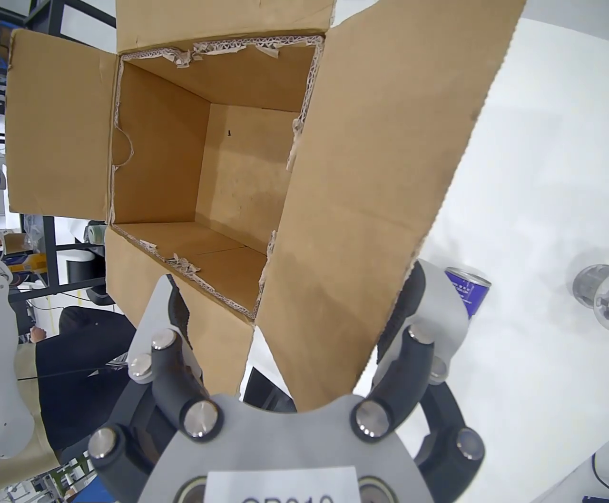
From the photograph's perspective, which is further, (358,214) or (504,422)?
(504,422)

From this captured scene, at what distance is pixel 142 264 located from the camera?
0.974 feet

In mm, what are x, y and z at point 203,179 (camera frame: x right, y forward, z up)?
(-176, 435, 127)

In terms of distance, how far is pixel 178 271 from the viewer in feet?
0.904

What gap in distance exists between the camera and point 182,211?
439 mm

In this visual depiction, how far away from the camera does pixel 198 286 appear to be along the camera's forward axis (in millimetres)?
257

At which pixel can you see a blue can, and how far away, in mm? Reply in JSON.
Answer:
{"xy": [468, 288], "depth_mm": 239}

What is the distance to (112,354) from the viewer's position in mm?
769

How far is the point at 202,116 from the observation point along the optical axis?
1.311ft

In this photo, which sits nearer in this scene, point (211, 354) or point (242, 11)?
point (242, 11)

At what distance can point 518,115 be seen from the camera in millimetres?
215

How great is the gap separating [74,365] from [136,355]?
899 mm

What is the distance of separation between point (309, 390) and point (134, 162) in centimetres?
39.3

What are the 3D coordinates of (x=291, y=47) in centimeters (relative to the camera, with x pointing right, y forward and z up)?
(-0.3, 16.4, 14.8)

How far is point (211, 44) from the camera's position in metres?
0.198

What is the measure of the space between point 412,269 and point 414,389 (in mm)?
46

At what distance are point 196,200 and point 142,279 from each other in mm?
201

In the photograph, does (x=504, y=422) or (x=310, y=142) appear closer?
(x=310, y=142)
